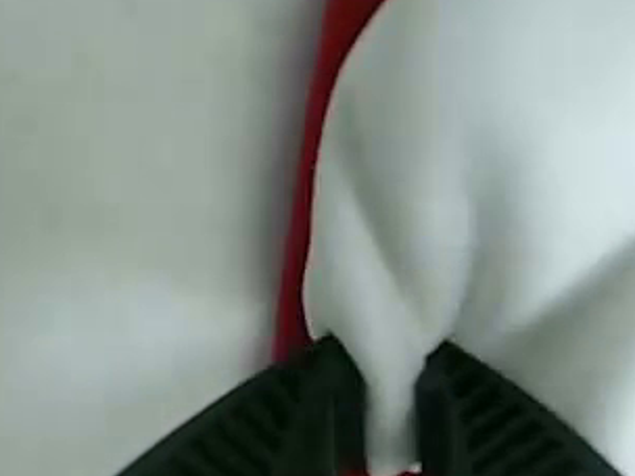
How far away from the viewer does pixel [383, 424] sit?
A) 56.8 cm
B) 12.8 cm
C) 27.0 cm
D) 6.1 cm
B
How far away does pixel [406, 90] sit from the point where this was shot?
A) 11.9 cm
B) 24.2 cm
A
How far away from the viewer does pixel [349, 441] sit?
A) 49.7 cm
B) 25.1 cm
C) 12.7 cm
C
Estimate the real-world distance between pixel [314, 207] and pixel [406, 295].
1.7 cm.
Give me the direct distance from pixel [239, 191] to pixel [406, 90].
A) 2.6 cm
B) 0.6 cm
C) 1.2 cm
A
